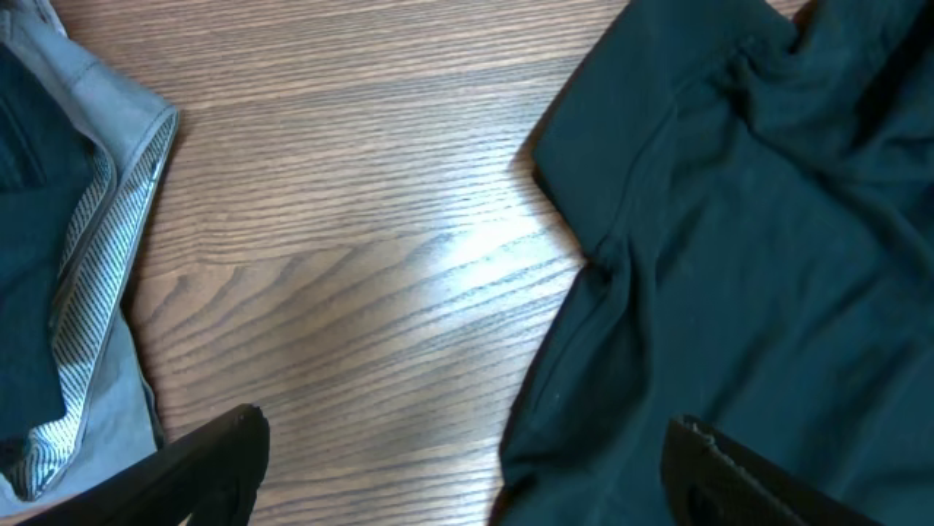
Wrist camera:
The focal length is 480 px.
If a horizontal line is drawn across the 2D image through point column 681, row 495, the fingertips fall above it.
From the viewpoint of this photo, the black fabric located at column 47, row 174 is 17.5 cm away.
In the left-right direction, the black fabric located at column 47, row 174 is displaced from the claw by 15.7 cm to the left.
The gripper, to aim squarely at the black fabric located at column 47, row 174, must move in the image up.
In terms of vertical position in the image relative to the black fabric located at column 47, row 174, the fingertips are further down.
